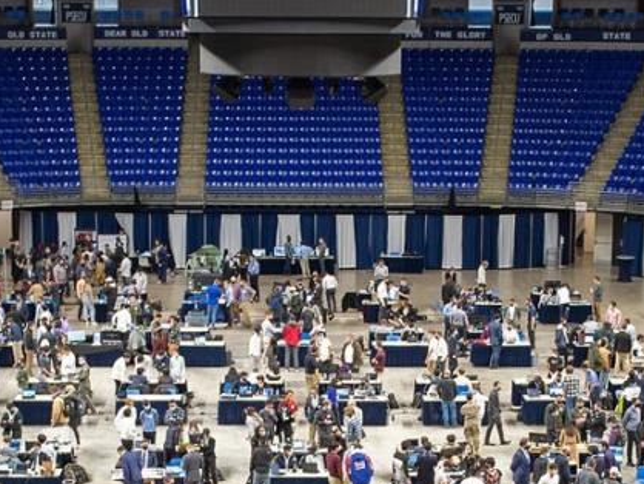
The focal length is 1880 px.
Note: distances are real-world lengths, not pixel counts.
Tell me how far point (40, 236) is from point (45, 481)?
24.7 m

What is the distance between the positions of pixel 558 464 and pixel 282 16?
34.2 ft

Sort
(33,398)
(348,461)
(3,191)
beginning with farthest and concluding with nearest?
(3,191) → (33,398) → (348,461)

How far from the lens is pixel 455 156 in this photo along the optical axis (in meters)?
55.7

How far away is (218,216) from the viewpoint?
53.8m

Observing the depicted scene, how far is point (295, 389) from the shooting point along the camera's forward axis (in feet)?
124

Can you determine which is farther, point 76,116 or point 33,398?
point 76,116

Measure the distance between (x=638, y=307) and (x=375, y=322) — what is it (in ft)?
24.7

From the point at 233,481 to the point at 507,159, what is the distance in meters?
25.9

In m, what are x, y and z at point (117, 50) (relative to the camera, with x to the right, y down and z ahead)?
(-6.49, -6.08, 60.18)

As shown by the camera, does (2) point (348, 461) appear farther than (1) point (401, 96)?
No

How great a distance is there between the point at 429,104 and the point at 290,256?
29.0ft

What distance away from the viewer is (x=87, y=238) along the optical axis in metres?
49.4

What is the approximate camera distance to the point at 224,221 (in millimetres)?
53784

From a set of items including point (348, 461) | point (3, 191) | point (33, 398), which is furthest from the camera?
point (3, 191)

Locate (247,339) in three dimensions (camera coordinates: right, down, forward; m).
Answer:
(-1.71, 2.23, 42.83)

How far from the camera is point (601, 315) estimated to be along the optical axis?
44.8m

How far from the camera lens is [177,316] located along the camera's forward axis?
144 feet

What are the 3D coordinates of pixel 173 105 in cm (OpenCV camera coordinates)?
(-454, -415, 5773)

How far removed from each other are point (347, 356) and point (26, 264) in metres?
13.4

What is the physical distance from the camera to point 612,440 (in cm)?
3094

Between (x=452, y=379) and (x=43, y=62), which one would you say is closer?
(x=452, y=379)

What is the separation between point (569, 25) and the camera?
2374 inches
